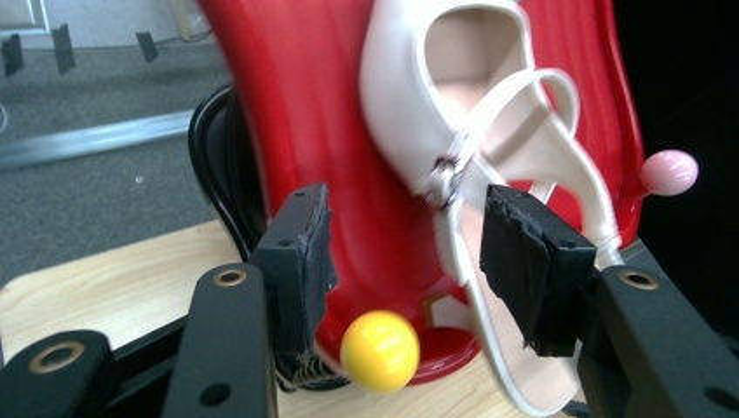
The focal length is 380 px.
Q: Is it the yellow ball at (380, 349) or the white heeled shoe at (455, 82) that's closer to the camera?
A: Going with the yellow ball.
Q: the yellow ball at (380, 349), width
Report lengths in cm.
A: Looks like 3.1 cm.
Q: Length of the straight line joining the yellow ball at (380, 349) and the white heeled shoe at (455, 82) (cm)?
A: They're about 13.1 cm apart.
